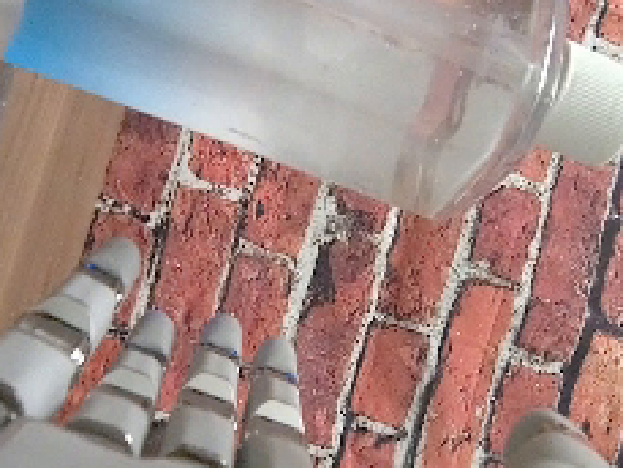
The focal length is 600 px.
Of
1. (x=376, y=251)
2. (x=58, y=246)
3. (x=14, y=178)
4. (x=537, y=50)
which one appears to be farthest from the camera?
(x=376, y=251)

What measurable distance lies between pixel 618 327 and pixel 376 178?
515 millimetres

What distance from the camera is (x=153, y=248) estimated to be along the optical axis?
53.8cm

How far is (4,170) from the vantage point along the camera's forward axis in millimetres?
296

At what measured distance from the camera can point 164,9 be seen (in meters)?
0.161

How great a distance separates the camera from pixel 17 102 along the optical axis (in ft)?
0.972

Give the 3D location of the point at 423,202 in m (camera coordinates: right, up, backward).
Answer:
(0.035, 0.008, -0.199)

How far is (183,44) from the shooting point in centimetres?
16.6

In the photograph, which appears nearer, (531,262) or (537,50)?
(537,50)

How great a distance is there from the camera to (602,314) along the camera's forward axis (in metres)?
0.609

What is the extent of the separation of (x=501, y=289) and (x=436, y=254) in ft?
0.235

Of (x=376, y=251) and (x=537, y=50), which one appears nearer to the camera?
(x=537, y=50)

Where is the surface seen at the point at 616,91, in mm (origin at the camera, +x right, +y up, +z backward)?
(97, 41, -206)

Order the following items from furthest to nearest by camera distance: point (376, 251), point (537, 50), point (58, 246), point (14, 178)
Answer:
point (376, 251) > point (58, 246) > point (14, 178) > point (537, 50)

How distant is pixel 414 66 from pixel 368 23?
0.054 feet

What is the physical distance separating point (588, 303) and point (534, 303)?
0.057 m

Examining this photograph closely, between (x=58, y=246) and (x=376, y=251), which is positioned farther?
(x=376, y=251)

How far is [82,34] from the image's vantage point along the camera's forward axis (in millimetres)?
171

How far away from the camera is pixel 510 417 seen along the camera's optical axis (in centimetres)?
58.7

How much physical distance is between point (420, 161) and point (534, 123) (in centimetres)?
3.3

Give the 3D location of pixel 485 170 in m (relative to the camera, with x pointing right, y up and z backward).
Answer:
(0.051, 0.016, -0.184)

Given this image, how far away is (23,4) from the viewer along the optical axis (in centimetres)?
16.7

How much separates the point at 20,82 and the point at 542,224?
1.596ft
